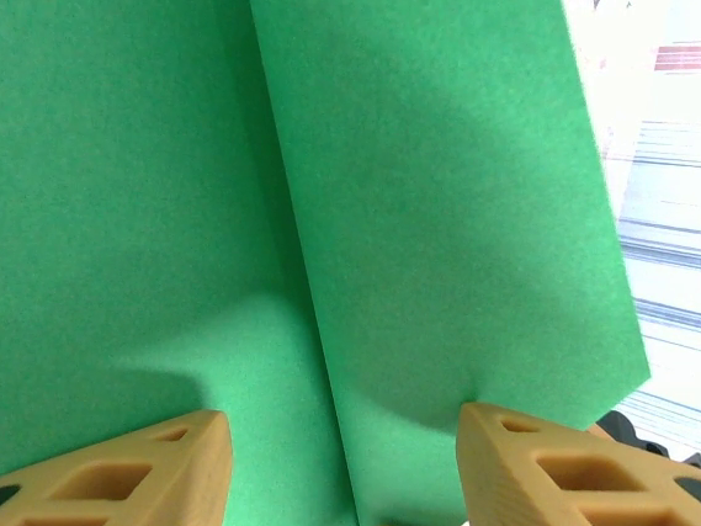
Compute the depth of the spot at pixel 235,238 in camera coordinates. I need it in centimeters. about 9.1 centimeters
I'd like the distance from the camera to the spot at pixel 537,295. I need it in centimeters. about 8.5 centimeters
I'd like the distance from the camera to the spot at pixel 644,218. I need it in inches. about 22.7 inches
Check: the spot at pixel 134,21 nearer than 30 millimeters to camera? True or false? false
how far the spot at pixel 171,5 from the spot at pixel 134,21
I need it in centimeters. about 0.7 centimeters
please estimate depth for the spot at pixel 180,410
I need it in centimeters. about 9.0 centimeters
